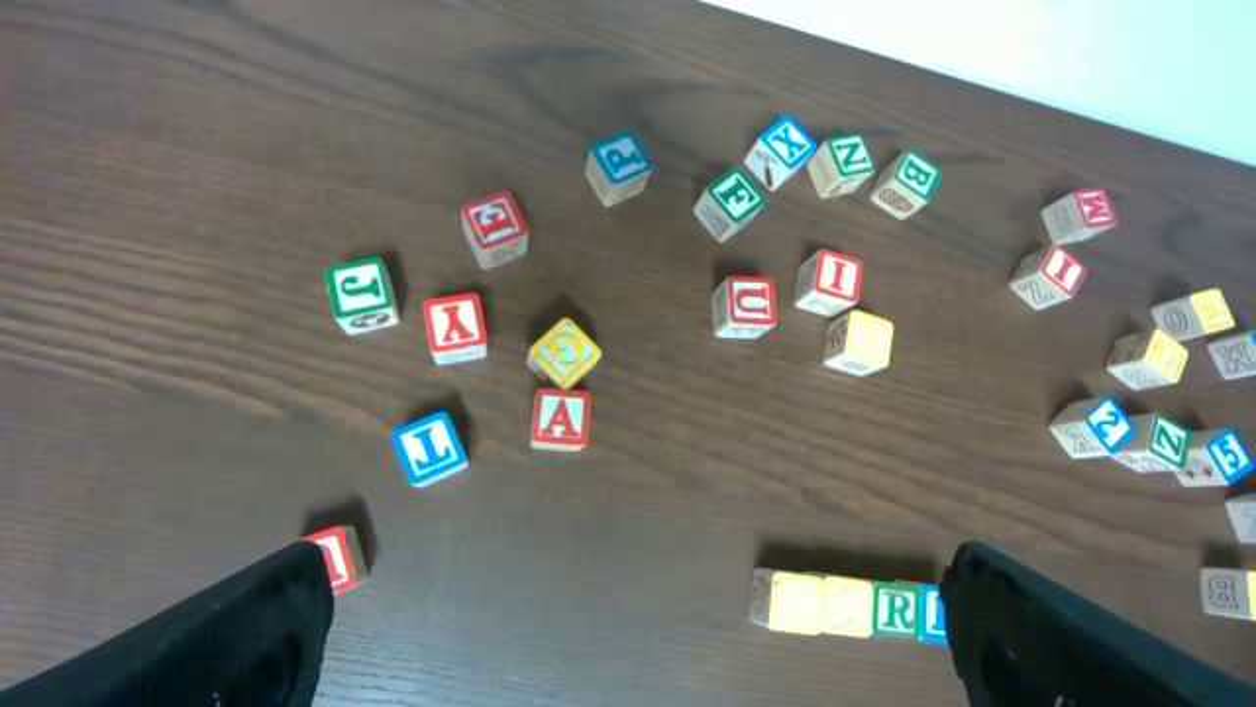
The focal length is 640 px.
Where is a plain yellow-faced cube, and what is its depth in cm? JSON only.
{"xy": [848, 592], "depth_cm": 35.5}
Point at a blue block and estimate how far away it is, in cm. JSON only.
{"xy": [424, 440], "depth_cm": 33.0}
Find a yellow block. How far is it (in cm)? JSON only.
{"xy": [1209, 305], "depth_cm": 45.7}
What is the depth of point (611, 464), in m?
0.376
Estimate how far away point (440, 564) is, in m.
0.345
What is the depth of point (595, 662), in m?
0.349
